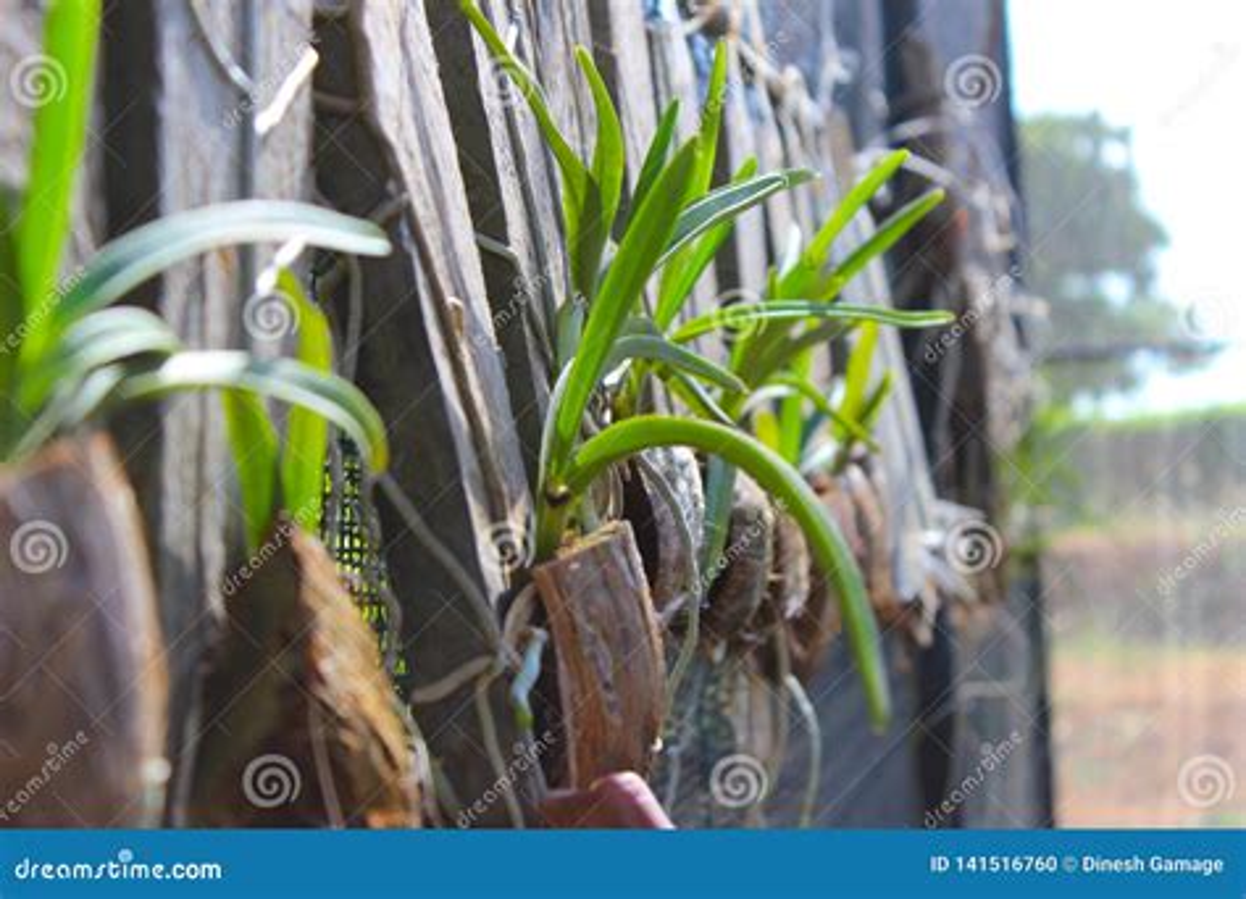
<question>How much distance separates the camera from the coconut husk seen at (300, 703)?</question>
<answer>124.8 cm</answer>
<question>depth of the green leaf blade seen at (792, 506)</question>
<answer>150.3 cm</answer>
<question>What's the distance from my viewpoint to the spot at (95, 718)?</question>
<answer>116.5 cm</answer>
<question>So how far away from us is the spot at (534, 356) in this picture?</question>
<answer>153.1 cm</answer>
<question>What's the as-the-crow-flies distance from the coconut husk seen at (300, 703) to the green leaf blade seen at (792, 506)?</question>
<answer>34.1 cm</answer>
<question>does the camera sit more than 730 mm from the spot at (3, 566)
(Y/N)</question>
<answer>Y</answer>
